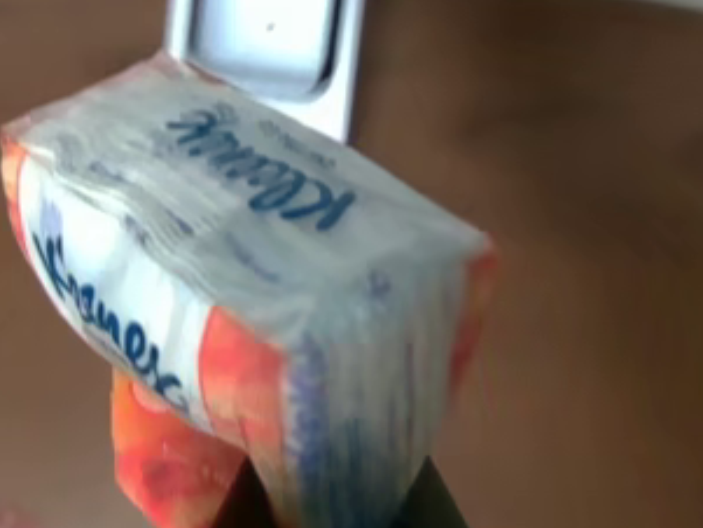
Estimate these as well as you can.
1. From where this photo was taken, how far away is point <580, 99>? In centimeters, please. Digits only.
43.2
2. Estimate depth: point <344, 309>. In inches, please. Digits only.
2.7
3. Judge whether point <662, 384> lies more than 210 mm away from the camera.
Yes.
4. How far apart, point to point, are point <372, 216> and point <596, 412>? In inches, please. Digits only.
13.9
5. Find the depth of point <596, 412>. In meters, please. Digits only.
0.400
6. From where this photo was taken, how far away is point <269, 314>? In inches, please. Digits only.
2.7
